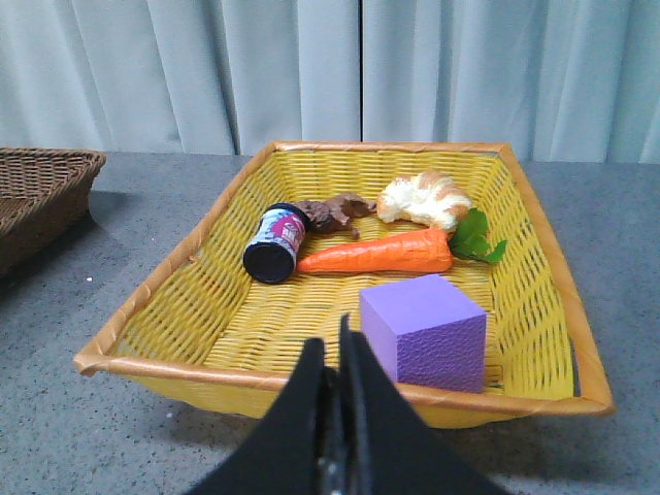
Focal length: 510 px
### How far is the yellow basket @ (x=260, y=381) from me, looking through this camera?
About 269 millimeters.

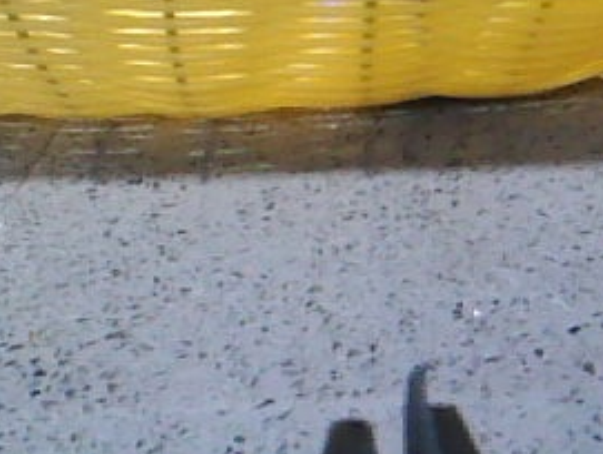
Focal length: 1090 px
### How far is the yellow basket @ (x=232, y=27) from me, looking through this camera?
About 263 millimeters.

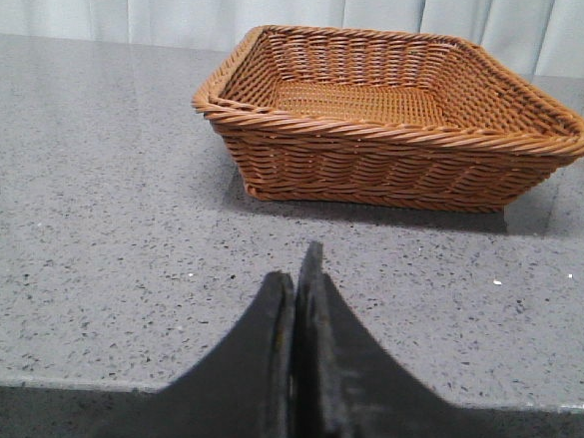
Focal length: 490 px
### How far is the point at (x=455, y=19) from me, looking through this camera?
About 701 millimeters.

